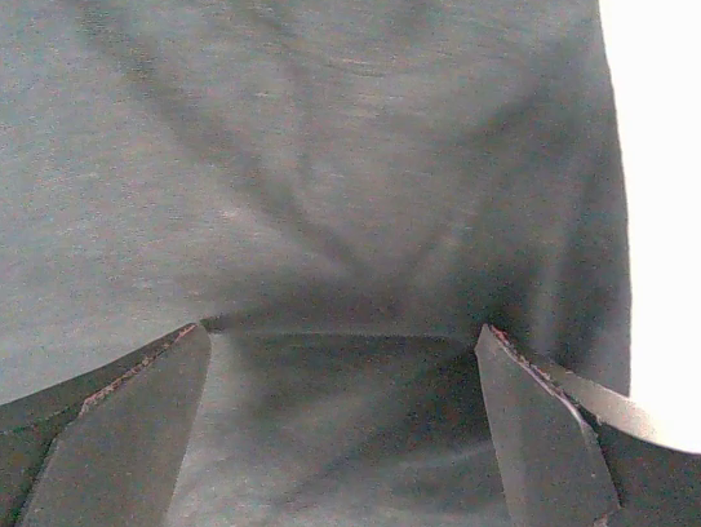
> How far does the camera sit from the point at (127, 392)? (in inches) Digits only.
3.9
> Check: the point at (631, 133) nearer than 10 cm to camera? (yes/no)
no
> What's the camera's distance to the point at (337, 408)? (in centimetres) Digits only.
15.8
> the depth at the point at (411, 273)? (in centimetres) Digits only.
14.0
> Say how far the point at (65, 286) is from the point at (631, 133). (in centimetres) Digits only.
16.7
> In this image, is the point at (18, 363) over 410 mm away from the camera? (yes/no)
no
